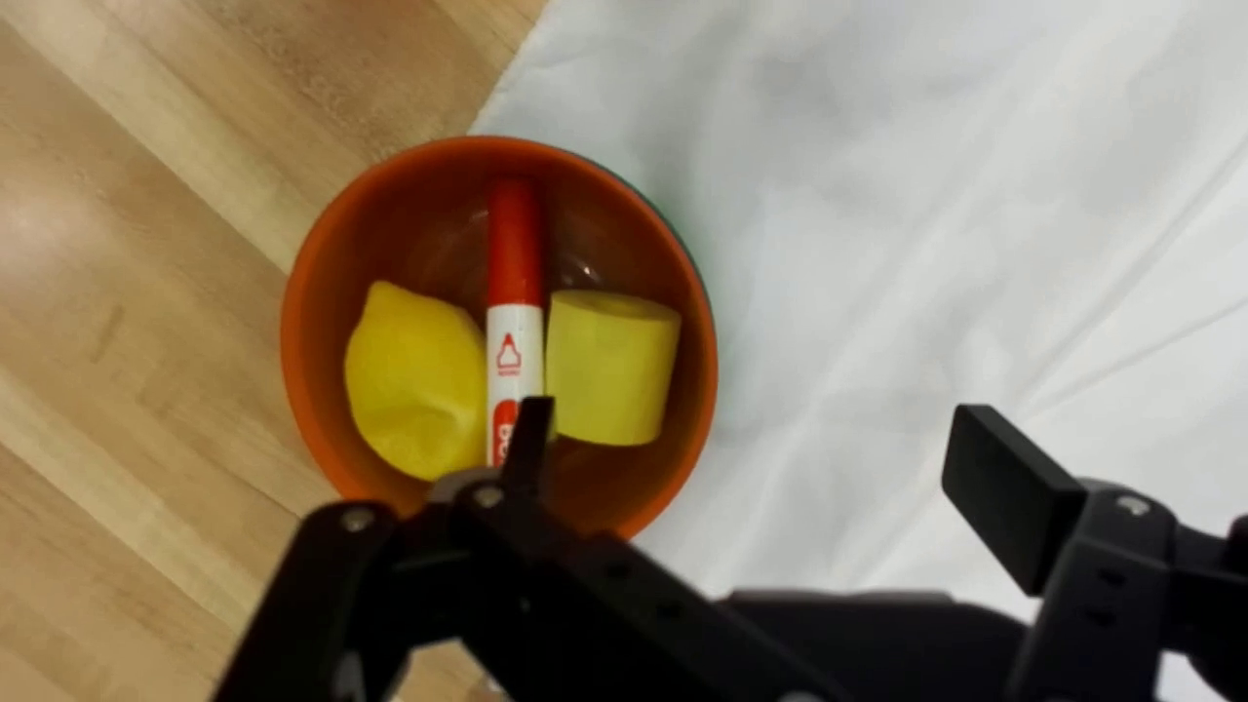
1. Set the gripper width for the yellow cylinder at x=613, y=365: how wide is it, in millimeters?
35 mm
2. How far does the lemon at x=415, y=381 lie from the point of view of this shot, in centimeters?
19.9 cm
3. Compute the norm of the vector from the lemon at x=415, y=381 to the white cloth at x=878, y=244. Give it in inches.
6.1 in
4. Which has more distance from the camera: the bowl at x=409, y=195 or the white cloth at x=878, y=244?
the white cloth
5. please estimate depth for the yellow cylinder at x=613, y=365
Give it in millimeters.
195 mm
